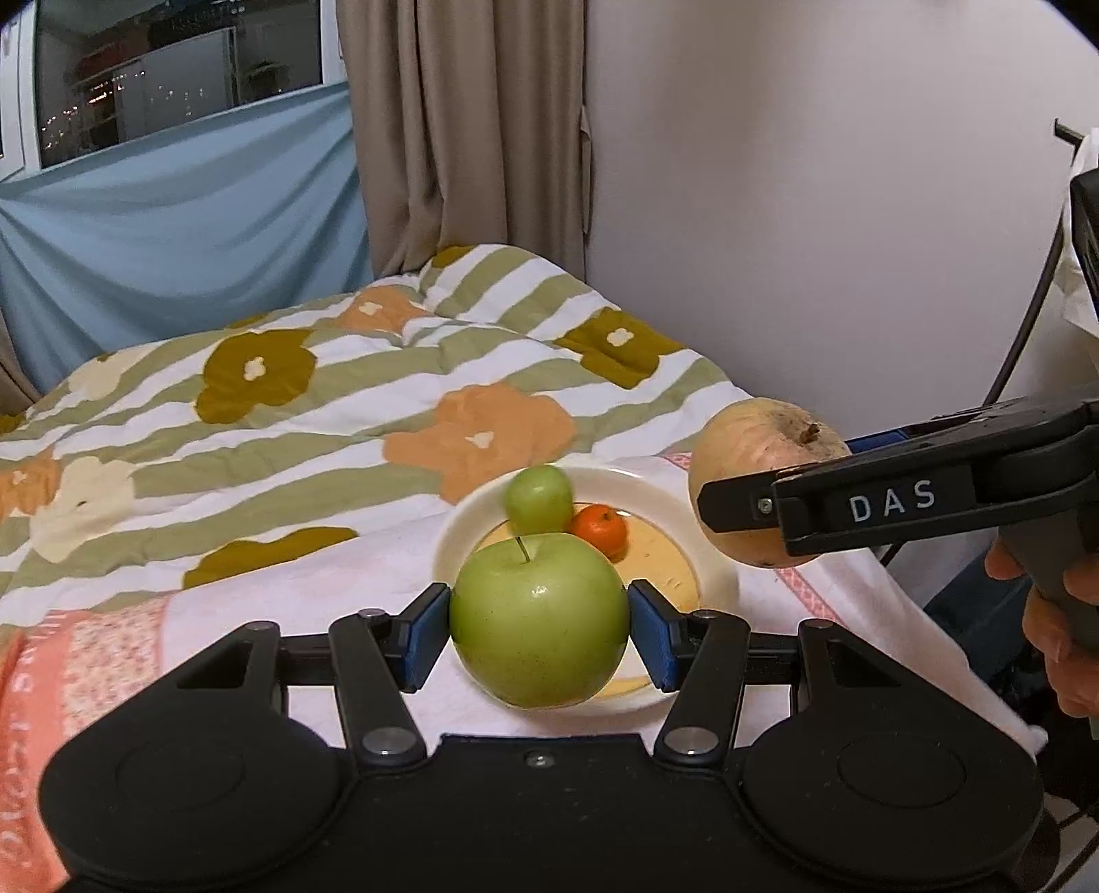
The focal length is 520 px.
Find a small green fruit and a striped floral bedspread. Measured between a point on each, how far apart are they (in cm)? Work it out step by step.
Small green fruit: at (540, 496), depth ≈ 34.5 cm
Striped floral bedspread: at (287, 407), depth ≈ 78.0 cm
Offset in the image plane ≈ 44.3 cm
Depth offset = 78.0 − 34.5 = 43.5 cm
Distance = √(offset in the image plane² + depth offset²) = √(44.3² + 43.5²) = 62.1 cm
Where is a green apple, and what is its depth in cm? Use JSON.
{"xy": [540, 623], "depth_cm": 12.3}
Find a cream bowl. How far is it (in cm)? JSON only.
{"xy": [461, 533], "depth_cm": 35.1}
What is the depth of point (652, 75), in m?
0.922
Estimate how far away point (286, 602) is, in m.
0.326
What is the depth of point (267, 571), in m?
0.357
